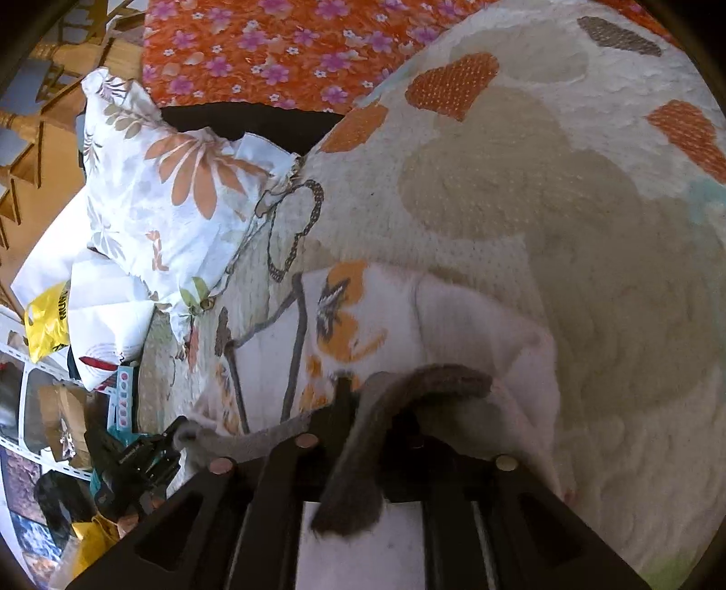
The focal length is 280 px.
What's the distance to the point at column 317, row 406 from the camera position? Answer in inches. 6.3 inches
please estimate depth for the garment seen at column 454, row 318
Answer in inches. 4.6 inches
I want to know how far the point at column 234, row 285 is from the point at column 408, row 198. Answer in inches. 10.9 inches
